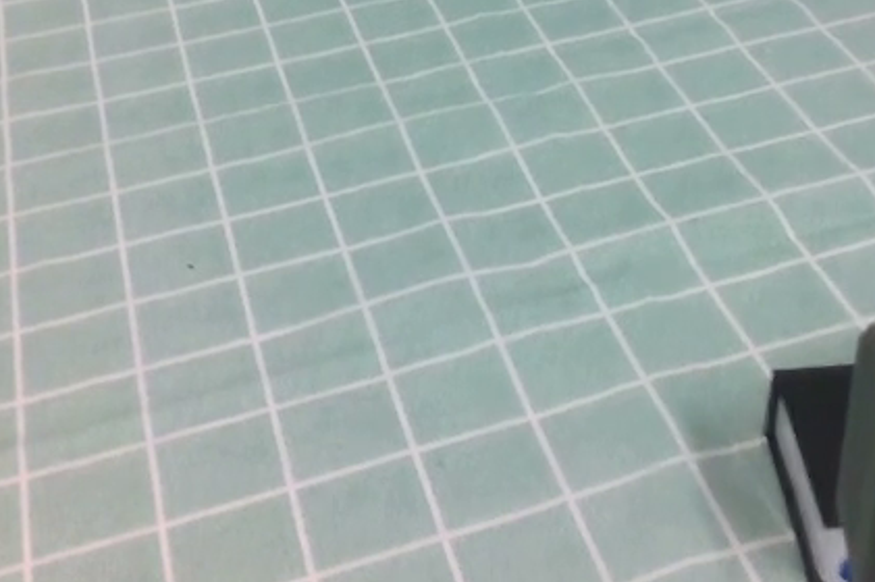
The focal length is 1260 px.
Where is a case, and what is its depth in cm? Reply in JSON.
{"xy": [807, 441], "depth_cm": 42.6}
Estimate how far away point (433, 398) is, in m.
0.50
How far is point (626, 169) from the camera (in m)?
0.60
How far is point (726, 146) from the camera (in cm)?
60.4
